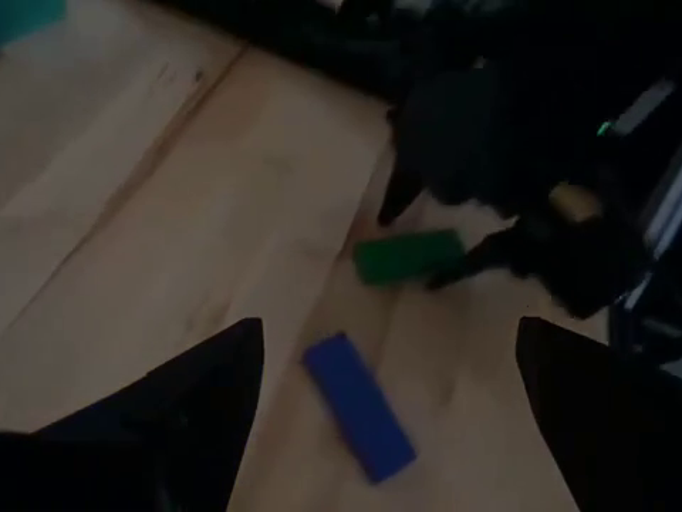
The green block at pixel column 407, row 256 appears at a camera distance of 31.0 centimeters.
Between the point at column 658, row 208 and the loose blue block at pixel column 361, row 406, the one that lies farther from the camera is the point at column 658, row 208.
distance from the loose blue block at pixel column 361, row 406 to the green block at pixel column 407, row 256 is roughly 11.1 centimeters
The point at column 168, row 182 has a depth from the camera of 30.2 centimeters.
Relative to the point at column 506, row 416, the point at column 415, row 211 is further back by 7.3 centimeters.
A straight line from the point at column 24, row 169 to the point at column 658, row 208 would be 44.1 centimeters long.
The camera sees the point at column 355, row 337 at a depth of 27.3 centimeters.
From the viewpoint of this photo, the point at column 327, row 269 is 29.5 centimeters away.
